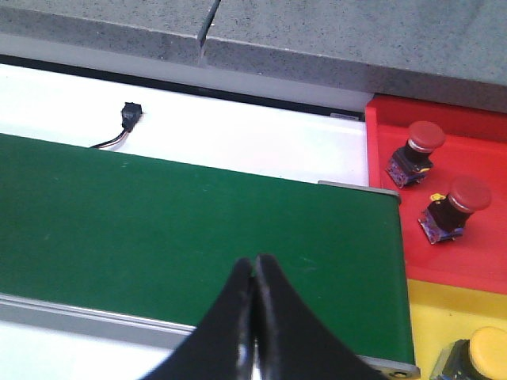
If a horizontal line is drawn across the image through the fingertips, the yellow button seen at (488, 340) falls below it.
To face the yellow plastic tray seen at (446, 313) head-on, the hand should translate 18.0 centimeters right and 17.6 centimeters down.
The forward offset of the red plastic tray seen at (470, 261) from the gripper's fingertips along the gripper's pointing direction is 25.5 centimeters.
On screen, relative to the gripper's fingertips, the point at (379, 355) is lower.
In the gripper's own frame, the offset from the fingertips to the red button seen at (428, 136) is 17.9 centimeters right, 2.9 centimeters down and 30.1 centimeters forward.
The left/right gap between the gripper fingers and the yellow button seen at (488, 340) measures 16.9 centimeters right.
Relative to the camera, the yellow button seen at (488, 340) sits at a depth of 28.5 centimeters.
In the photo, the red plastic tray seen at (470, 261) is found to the right of the gripper.
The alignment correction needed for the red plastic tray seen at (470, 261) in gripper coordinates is 22.2 centimeters right and 15.0 centimeters down.
